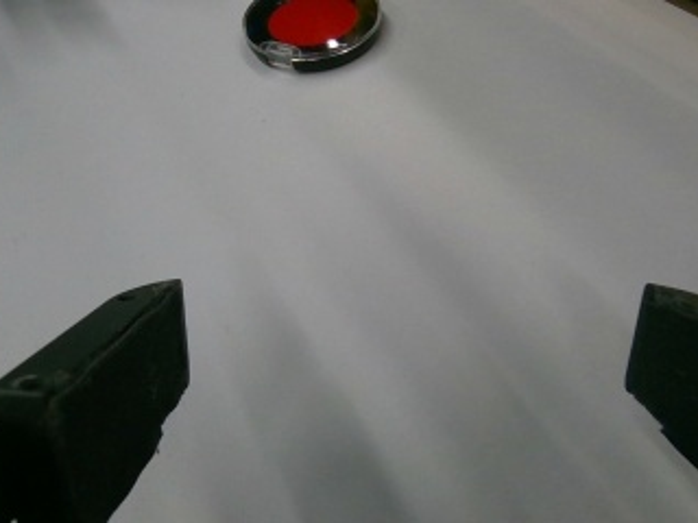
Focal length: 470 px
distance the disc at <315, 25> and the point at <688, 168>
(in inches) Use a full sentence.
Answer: The segment joining the disc at <315, 25> and the point at <688, 168> has a length of 6.1 inches.
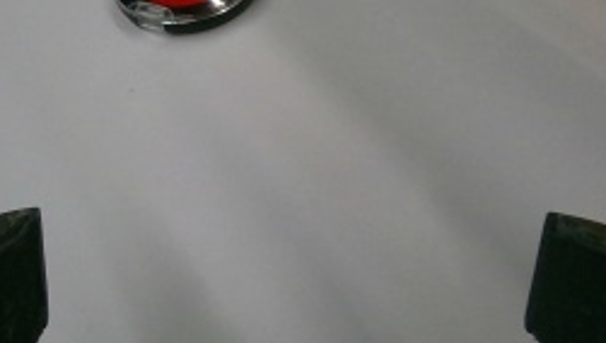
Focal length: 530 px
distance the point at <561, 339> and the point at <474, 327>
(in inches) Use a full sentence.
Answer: The segment joining the point at <561, 339> and the point at <474, 327> has a length of 2.1 inches.
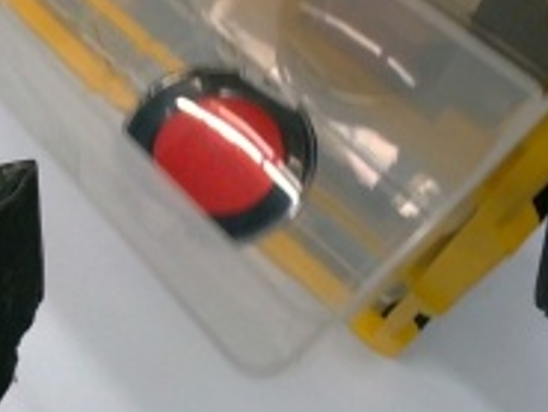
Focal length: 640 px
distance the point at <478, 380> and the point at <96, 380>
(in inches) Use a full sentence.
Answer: The segment joining the point at <478, 380> and the point at <96, 380> has a length of 8.9 inches.
